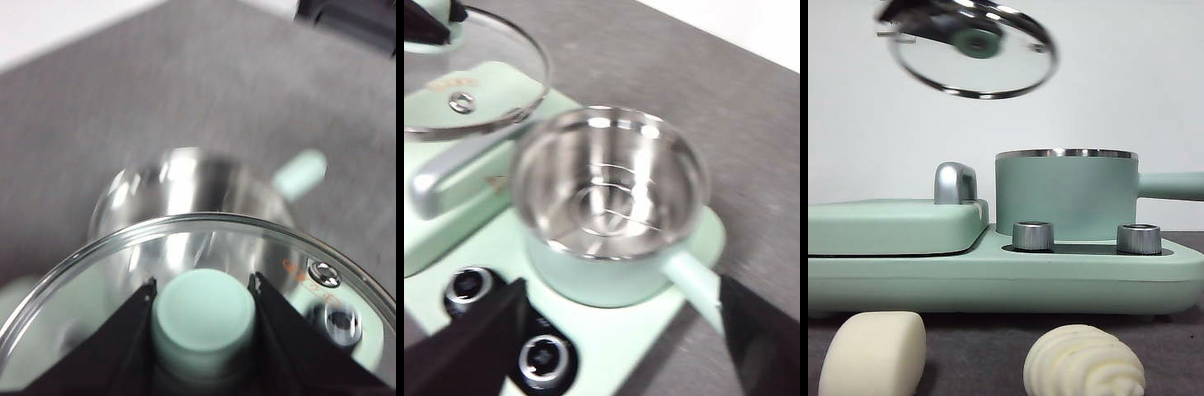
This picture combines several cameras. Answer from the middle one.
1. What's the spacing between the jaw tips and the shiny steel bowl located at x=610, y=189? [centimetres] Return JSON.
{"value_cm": 25.9}
